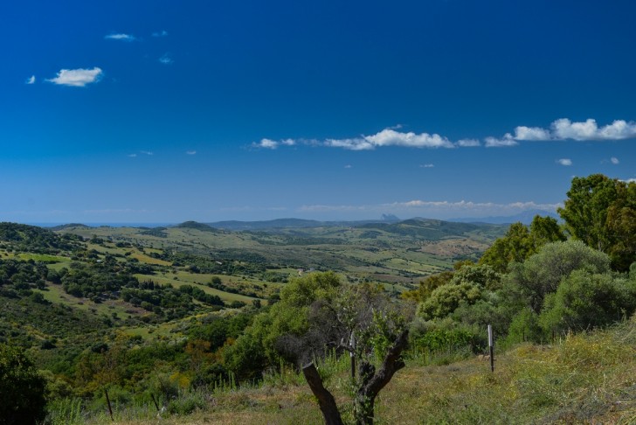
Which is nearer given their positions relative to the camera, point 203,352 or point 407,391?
point 407,391

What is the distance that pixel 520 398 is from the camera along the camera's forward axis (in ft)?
23.9

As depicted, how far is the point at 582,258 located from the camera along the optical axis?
19891 millimetres

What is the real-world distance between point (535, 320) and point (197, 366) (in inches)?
860

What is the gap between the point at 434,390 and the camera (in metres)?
10.9

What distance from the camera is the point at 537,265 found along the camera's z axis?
67.4ft

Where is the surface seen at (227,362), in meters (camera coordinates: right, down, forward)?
(-6.04, 10.01, 28.55)

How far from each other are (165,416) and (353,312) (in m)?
5.80

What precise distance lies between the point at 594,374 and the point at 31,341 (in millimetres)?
66623

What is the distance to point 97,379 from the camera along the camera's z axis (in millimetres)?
33656

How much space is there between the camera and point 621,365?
22.9ft

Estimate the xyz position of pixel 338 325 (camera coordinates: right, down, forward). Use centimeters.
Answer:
(111, 612, 2309)

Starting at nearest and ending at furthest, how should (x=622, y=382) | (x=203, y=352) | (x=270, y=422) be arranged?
(x=622, y=382)
(x=270, y=422)
(x=203, y=352)

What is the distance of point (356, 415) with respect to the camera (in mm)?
8062

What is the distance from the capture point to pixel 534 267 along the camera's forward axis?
2044 cm

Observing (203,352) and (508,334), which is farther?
(203,352)

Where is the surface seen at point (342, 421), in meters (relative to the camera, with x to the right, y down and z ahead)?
(0.46, 3.96, 8.12)

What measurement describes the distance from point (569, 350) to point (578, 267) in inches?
504

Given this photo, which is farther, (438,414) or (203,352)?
(203,352)

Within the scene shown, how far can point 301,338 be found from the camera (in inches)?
1011

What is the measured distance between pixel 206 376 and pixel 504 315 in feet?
55.1

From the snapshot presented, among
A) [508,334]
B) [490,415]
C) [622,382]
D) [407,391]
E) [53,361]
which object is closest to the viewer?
[622,382]

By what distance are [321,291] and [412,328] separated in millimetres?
9466
